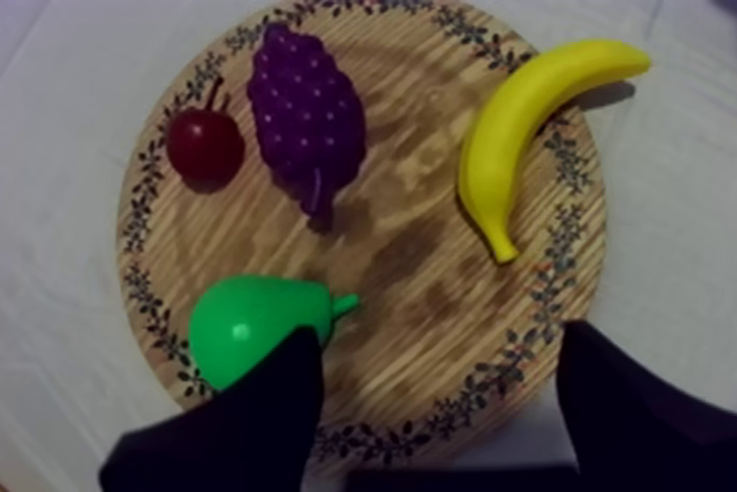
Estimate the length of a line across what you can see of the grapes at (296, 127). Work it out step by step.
Actual span ≈ 6.6 cm
Endpoints: (258, 137), (364, 112)
Span in pixels = √((364 − 258)² + (137 − 112)²) = 109 px
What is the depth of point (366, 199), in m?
0.321
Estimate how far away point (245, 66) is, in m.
0.342
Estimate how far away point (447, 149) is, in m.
0.324
